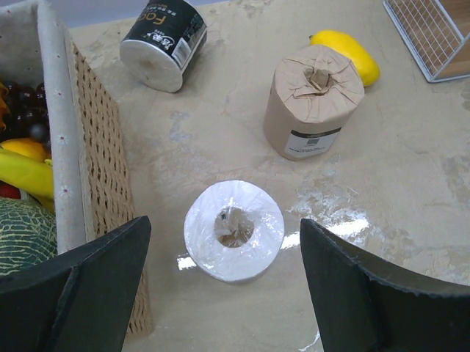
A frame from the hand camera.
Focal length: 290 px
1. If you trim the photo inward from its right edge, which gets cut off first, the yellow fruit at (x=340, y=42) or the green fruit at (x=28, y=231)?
The yellow fruit.
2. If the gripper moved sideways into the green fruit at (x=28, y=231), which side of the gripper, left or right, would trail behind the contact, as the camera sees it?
Right.
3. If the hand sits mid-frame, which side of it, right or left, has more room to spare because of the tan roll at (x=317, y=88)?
Left.
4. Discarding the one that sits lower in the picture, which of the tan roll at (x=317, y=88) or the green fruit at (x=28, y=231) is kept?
The tan roll.
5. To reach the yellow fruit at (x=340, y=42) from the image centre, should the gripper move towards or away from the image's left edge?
Away from.
